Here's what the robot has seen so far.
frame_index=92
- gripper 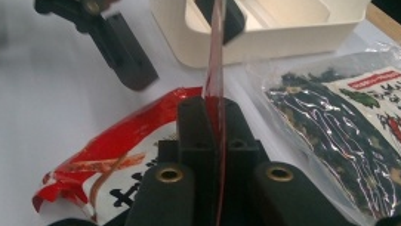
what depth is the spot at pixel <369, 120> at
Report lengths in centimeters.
28.4

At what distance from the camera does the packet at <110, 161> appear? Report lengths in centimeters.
22.0

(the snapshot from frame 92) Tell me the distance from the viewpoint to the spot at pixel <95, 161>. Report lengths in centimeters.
21.9

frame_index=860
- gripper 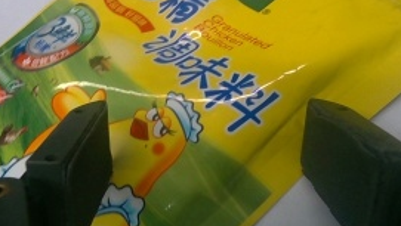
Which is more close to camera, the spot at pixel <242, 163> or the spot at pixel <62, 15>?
spot at pixel <242, 163>

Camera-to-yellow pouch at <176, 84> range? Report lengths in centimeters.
10.5

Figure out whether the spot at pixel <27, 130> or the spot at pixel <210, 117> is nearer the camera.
spot at pixel <210, 117>

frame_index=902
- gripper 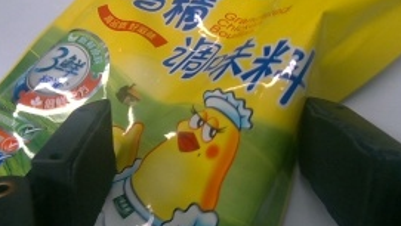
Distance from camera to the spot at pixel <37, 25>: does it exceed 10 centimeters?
yes

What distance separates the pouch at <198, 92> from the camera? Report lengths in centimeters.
9.1

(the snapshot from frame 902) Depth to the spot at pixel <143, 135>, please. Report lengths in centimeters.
9.1

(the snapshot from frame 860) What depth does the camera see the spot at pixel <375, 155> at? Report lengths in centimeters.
6.5

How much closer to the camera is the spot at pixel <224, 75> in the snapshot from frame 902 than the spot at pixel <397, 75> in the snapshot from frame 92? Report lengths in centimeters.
26.3

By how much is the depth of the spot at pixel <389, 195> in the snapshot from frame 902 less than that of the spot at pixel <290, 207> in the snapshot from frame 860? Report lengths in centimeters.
2.6

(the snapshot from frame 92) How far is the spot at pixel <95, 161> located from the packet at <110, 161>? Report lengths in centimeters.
1.0

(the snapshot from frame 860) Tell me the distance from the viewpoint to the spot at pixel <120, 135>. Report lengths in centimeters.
8.8

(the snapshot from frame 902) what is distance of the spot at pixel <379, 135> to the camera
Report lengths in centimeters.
7.5

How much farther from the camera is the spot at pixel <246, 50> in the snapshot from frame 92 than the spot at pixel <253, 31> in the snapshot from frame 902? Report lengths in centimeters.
22.7

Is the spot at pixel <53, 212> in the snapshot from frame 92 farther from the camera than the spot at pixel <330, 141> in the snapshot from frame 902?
yes

